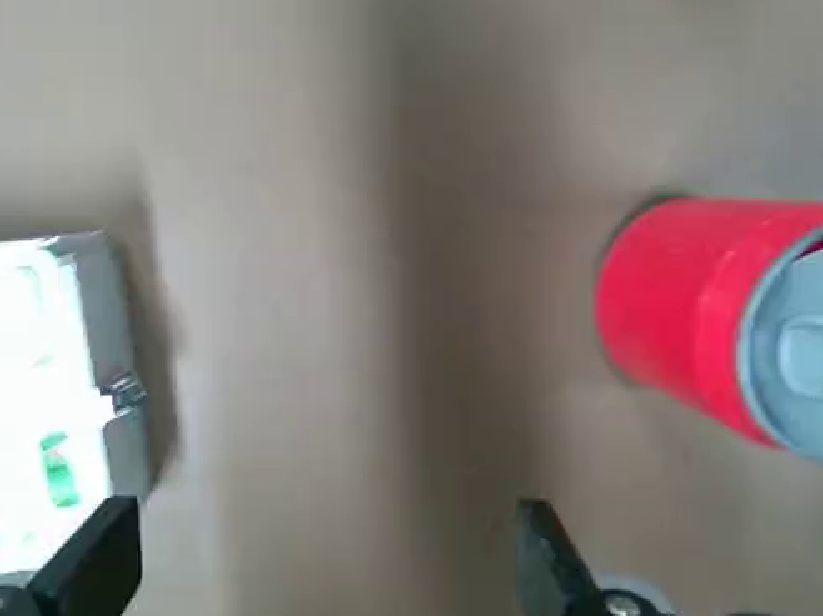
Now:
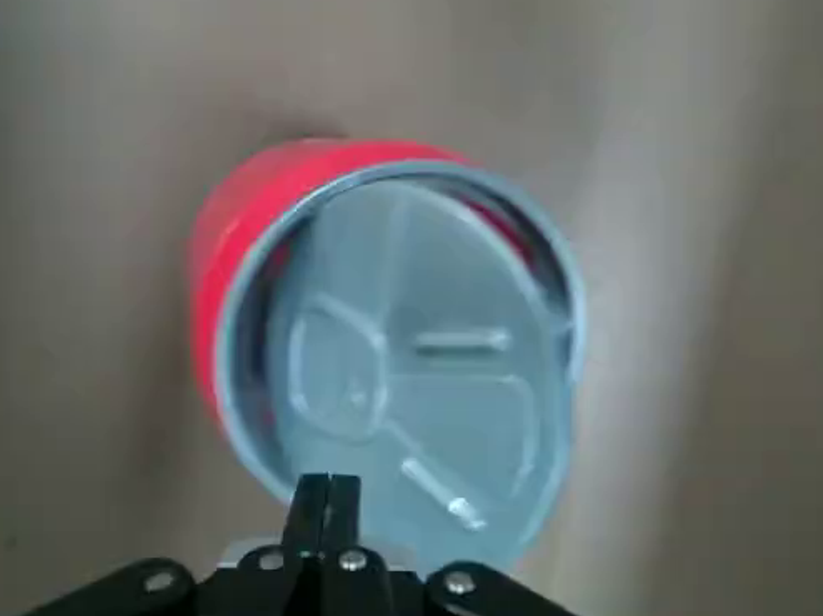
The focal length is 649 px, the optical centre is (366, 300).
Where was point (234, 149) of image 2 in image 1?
[615, 221]
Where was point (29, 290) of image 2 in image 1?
[495, 348]
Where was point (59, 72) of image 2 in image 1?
[497, 199]
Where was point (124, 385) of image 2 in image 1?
[563, 403]
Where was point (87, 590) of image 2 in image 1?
on the gripper
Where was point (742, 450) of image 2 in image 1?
out of view
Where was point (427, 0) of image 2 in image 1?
[736, 78]
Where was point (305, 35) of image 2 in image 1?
[652, 129]
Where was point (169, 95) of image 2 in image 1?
[567, 195]
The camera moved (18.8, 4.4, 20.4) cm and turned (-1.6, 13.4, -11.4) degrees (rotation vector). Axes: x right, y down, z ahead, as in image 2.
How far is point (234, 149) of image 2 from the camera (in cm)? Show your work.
Match in image 1: (615, 221)
Lens distortion: small
With the camera's turn undone = (615, 221) rotated by (1.6, -13.4, 11.4) degrees = (465, 241)
Disparity in x = 465 - 234 = 231 px
Pixels from centre = 465 - 366 = 99 px
Depth = (focal length * move right - pixels from centre * move ahead) / disparity = (649 * 18.8 - 99 * 20.4) / 231 = (12201.2 - 2019.6) / 231 = 10181.6 / 231 = 44.1 cm
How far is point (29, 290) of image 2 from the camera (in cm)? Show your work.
Match in image 1: (495, 348)
Lens distortion: small
With the camera's turn undone = (495, 348) rotated by (1.6, -13.4, 11.4) degrees = (332, 338)
Disparity in x = 332 - 29 = 303 px
Pixels from centre = 332 - 366 = -34 px
Depth = (focal length * move right - pixels from centre * move ahead) / disparity = (649 * 18.8 - (-34) * 20.4) / 303 = (12201.2 - (-693.6)) / 303 = 12894.8 / 303 = 42.6 cm
